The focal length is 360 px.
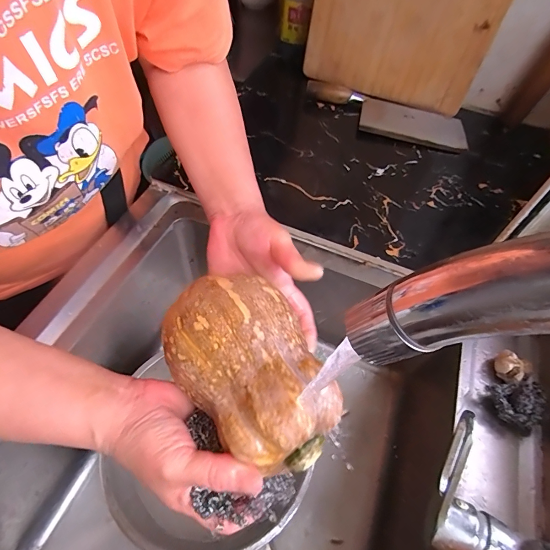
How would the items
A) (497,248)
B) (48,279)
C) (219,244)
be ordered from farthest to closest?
(48,279) → (219,244) → (497,248)

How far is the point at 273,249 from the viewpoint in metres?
0.31

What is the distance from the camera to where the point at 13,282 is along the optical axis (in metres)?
0.46

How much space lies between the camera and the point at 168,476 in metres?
0.22

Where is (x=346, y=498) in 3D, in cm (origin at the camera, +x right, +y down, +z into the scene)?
(10.1, 31.6, 51.0)

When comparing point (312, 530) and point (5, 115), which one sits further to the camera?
point (312, 530)

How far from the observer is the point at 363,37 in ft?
2.17

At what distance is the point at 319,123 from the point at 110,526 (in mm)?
702

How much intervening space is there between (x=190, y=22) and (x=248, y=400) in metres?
0.32

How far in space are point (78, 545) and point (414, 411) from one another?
1.614 ft

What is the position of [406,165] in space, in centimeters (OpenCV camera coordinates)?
(21.7, -18.0, 59.4)

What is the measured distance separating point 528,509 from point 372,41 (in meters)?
0.73

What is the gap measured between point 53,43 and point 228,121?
17.2 centimetres

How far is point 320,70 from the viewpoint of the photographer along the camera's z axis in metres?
0.73

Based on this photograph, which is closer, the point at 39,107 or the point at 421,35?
the point at 39,107

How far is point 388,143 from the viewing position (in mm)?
626

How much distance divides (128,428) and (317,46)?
2.443 feet

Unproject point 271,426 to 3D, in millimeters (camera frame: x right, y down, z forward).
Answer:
(-2, 90, 215)

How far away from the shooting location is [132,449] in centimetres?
23.6

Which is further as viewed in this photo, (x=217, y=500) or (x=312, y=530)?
(x=312, y=530)

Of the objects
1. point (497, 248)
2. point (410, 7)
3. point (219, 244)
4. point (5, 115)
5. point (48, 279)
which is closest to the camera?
point (497, 248)

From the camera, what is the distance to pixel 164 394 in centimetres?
27.0

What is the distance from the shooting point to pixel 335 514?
49.9cm
